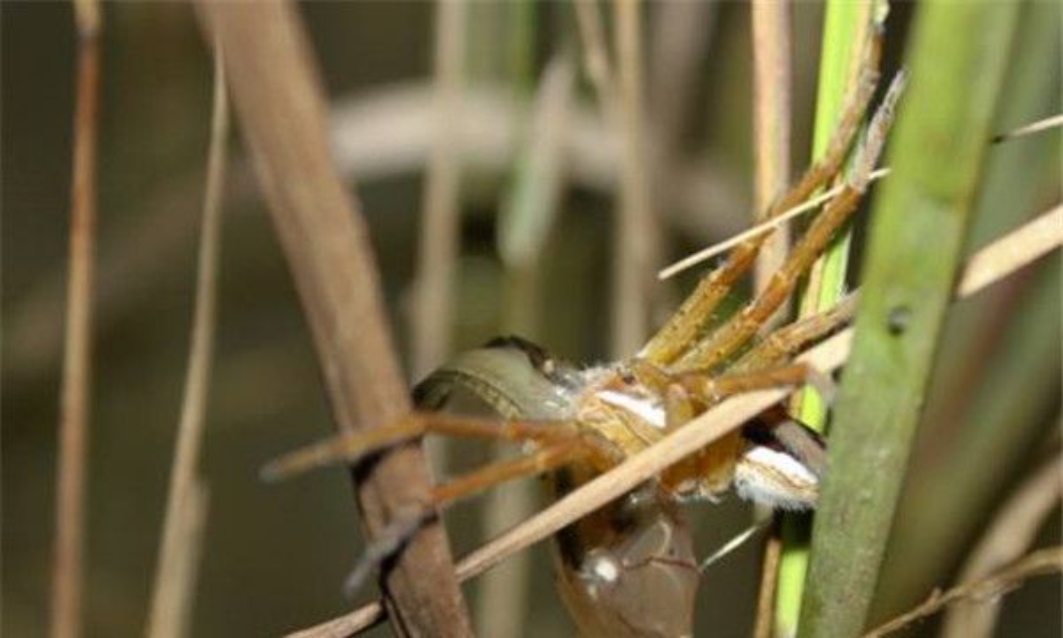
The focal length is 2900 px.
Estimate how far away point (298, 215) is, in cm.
12.8
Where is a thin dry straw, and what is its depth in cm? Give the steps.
Position in the image: (759, 229)
Edge pixels: (658, 277), (888, 169)
Apparent span = √((888 - 658)² + (277 - 169)²) = 254 px
Real span ≈ 1.4 cm
Distance from the camera = focal length × real span / apparent span = 2900 × 1.4 / 254 = 16.0 cm
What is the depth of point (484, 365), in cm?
15.2
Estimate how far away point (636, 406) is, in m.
0.16
